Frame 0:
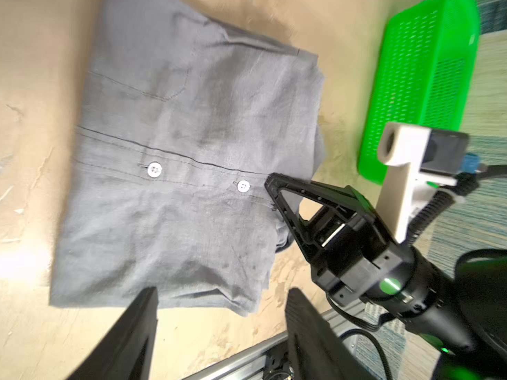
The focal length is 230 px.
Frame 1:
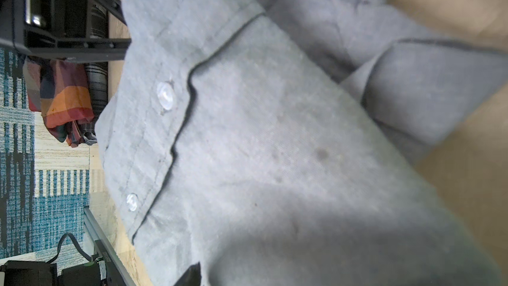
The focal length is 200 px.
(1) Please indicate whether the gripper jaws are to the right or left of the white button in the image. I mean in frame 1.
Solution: right
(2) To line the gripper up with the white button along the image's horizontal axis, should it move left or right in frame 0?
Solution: left
